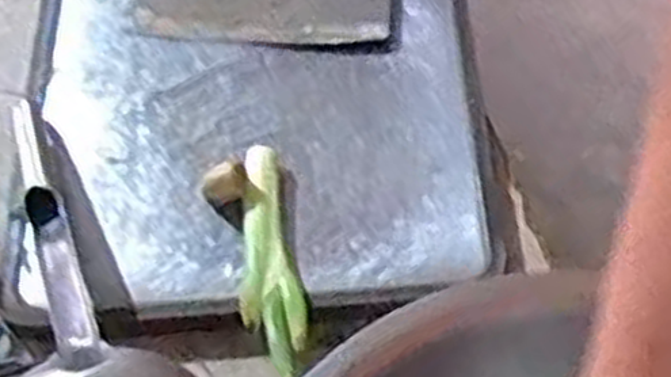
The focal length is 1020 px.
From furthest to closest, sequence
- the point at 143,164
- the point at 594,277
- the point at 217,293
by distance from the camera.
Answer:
the point at 143,164 > the point at 217,293 > the point at 594,277

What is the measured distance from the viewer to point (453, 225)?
0.650 m

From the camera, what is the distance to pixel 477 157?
0.692 meters

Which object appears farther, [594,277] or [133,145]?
[133,145]

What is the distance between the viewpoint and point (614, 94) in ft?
4.559

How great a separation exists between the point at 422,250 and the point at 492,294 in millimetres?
136

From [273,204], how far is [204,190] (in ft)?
0.139

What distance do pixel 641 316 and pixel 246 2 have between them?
18.00 inches

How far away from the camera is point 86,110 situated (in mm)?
721

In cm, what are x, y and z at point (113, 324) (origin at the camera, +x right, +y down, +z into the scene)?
(-12.7, 8.0, 62.3)

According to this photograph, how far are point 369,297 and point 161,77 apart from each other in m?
0.224

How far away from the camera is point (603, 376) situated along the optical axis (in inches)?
15.58

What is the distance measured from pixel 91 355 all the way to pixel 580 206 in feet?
2.753

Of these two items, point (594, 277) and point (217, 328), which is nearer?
point (594, 277)

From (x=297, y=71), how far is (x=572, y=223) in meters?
0.592

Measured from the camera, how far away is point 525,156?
1.343 meters

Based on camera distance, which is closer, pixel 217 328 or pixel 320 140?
pixel 217 328

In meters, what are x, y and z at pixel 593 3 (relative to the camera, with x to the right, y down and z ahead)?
(0.400, -0.290, 1.576)

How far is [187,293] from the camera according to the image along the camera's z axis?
62.3 cm

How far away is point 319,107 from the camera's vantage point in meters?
0.717

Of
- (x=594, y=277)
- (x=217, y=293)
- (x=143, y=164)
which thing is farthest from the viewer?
(x=143, y=164)

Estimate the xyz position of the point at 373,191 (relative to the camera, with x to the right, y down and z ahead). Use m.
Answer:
(0.025, 0.002, 0.674)

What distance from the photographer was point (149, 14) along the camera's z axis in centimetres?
76.3
